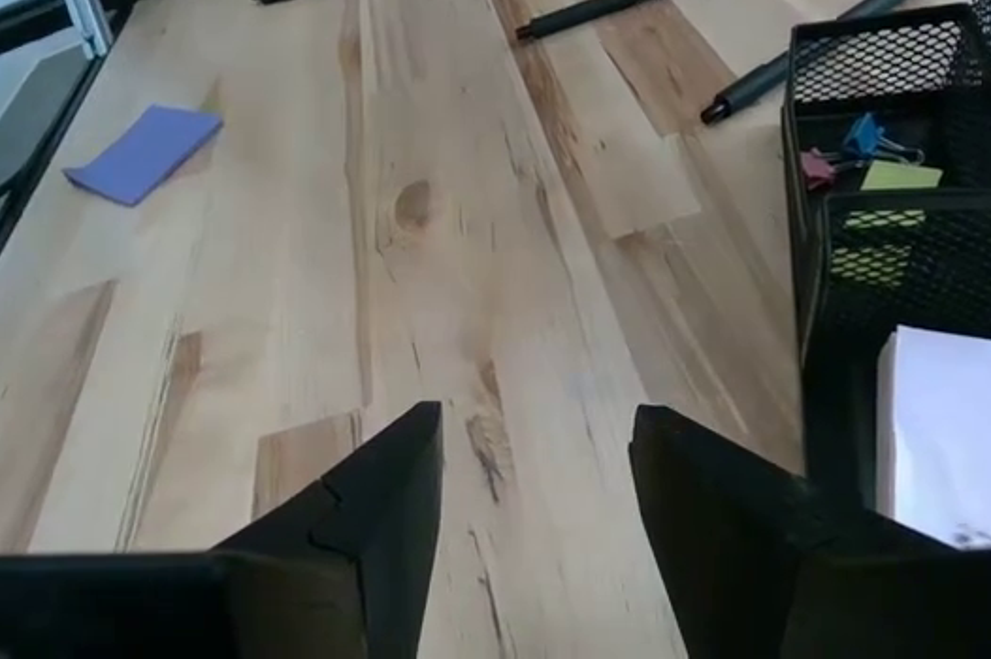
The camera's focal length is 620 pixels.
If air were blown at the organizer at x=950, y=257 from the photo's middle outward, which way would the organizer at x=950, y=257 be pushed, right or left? right
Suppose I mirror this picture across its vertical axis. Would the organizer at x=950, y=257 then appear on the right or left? left
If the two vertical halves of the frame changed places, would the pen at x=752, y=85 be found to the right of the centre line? no
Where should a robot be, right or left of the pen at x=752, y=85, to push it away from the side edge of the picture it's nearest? right
